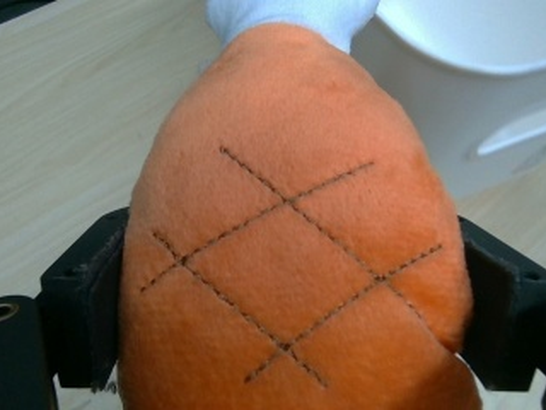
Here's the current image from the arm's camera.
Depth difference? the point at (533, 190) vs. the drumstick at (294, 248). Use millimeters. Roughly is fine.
227
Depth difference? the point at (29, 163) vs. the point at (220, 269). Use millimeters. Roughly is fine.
209
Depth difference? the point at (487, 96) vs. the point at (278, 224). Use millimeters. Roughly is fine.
80
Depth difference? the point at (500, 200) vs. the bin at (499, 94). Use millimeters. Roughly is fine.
139
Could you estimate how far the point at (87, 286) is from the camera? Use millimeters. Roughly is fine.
62
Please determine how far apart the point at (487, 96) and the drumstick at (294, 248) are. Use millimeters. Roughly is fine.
121
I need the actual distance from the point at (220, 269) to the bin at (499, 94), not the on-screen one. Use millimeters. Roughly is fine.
134
